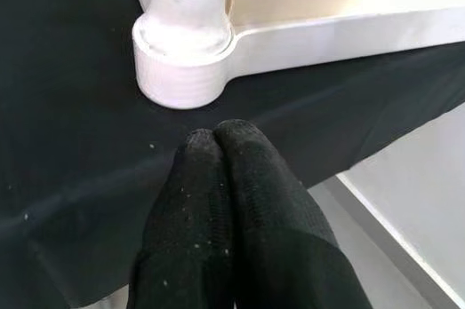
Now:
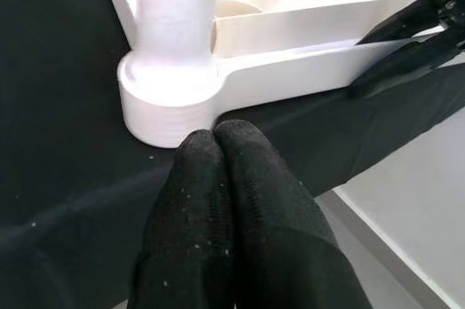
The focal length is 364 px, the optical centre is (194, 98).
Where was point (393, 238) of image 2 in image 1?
[391, 223]
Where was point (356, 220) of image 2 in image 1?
[354, 205]
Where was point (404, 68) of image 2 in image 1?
moved
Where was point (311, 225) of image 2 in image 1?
on the gripper
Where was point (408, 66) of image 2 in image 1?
moved
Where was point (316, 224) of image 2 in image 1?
on the gripper
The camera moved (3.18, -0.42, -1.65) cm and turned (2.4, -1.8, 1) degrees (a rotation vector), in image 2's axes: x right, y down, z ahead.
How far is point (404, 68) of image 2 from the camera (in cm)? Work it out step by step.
Same point in image 1: it moved, so can't triangulate
Estimated depth ≈ 24.4 cm
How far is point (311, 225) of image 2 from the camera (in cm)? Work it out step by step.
Same point in image 1: it moves with the camera, so can't triangulate
Estimated depth ≈ 6.0 cm
